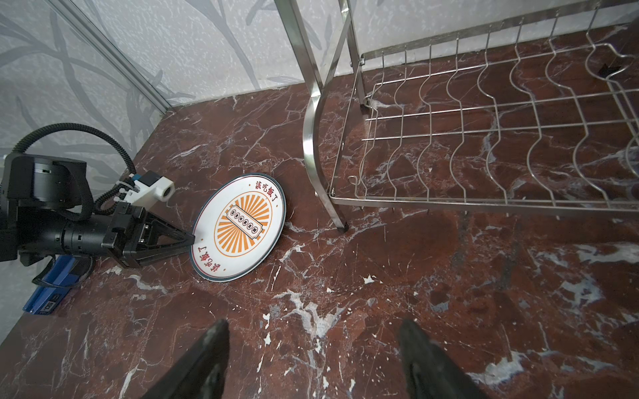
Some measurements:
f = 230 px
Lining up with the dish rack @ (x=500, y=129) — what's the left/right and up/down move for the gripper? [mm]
right by 259mm, up by 33mm

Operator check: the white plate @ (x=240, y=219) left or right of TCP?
left

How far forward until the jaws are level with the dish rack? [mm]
247mm

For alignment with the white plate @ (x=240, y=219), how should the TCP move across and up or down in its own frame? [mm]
left by 116mm, down by 111mm

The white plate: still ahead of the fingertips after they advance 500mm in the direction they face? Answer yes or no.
no

